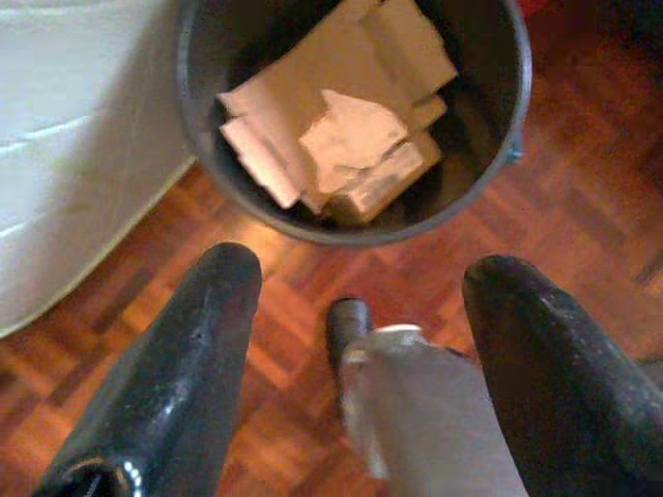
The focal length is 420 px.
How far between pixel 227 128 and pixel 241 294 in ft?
1.367

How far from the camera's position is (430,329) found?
2.122ft

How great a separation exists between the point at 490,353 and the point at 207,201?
24.16 inches

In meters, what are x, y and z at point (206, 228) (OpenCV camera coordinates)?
(-0.196, -0.037, 0.650)

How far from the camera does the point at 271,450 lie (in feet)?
2.078

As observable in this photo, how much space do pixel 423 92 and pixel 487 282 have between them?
38.7 centimetres

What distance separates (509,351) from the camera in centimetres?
8.1

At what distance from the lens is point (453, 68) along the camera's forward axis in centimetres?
41.2

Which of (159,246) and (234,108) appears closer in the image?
(234,108)

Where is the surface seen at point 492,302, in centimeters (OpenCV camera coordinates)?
(3.4, 1.1, 8.9)

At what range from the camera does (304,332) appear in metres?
0.643

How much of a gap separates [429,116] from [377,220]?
12.2cm

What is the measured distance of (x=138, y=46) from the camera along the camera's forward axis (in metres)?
0.390

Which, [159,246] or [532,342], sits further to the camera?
[159,246]

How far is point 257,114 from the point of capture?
488 mm

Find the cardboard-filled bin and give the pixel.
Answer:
[202,134]

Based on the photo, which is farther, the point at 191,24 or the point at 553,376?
the point at 191,24

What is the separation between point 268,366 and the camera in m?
0.641
